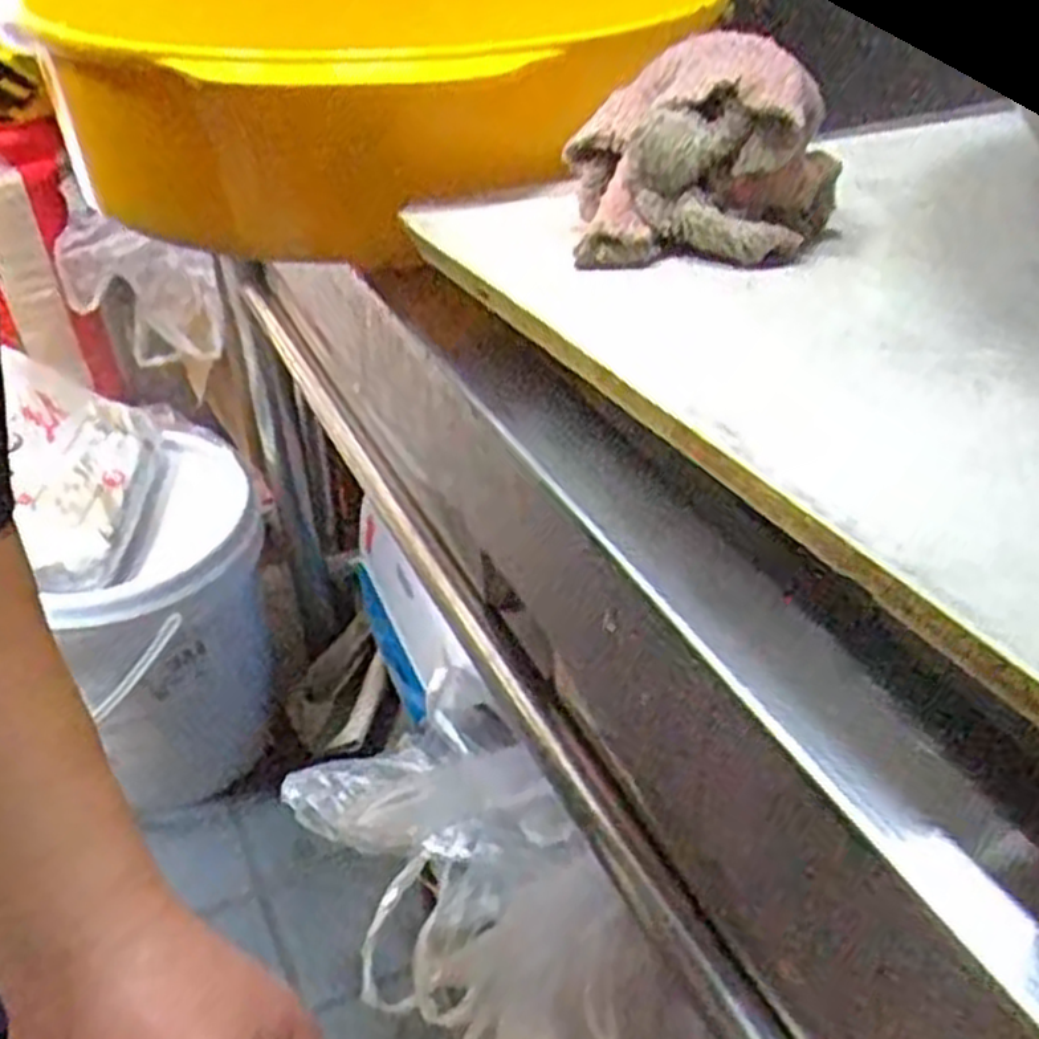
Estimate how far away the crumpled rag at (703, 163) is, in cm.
28.5
